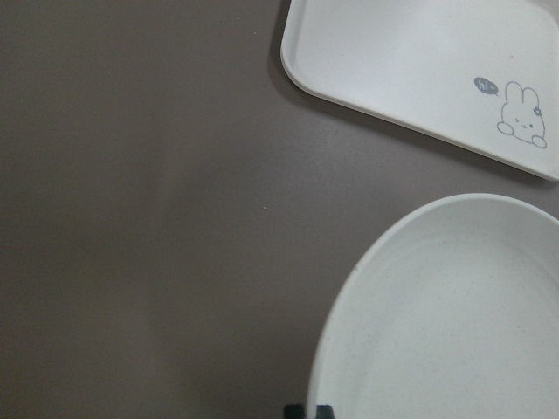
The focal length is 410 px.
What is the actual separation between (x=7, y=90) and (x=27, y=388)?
0.601ft

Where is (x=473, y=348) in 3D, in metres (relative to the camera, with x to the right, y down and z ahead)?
(0.095, 0.067, 0.198)

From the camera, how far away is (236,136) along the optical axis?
0.982ft

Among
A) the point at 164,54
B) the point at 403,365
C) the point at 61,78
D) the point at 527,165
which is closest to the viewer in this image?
the point at 403,365

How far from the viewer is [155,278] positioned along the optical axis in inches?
10.21

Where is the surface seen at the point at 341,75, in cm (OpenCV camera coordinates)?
(5.1, -11.4, 33.8)

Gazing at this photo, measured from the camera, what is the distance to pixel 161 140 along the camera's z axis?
281mm

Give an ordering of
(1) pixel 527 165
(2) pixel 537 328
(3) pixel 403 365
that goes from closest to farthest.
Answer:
(3) pixel 403 365, (2) pixel 537 328, (1) pixel 527 165

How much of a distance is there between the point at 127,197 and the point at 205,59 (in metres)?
0.121

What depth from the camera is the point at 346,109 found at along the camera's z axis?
33.4 cm

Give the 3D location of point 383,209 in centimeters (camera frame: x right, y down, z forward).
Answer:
(8.2, -0.2, 32.2)

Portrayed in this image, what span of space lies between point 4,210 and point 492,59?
1.420ft

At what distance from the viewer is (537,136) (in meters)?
0.394

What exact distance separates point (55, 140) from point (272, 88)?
158 millimetres

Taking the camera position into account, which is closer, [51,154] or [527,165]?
[51,154]

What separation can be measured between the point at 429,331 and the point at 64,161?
0.236 meters

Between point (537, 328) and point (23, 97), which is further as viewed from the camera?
point (23, 97)

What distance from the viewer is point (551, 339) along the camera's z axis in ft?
0.691

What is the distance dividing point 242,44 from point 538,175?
29.4 cm

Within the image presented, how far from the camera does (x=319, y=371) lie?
0.159 m

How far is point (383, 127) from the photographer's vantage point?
341 millimetres

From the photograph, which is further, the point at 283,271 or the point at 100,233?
the point at 283,271

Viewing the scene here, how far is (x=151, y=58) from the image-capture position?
0.293 metres
